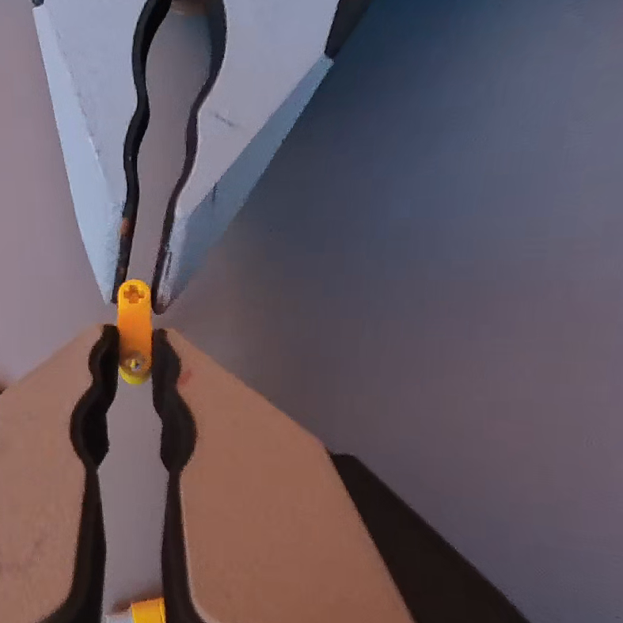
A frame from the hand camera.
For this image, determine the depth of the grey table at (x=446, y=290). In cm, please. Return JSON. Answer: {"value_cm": 23.3}
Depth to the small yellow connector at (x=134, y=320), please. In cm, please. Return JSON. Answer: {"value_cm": 13.8}
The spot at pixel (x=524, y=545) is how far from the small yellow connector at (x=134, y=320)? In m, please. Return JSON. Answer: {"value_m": 0.144}
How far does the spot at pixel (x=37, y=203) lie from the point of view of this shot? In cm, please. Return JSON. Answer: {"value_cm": 20.5}
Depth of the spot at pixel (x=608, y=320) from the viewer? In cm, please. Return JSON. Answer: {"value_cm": 24.4}
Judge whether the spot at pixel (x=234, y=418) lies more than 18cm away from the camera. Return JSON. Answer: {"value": false}
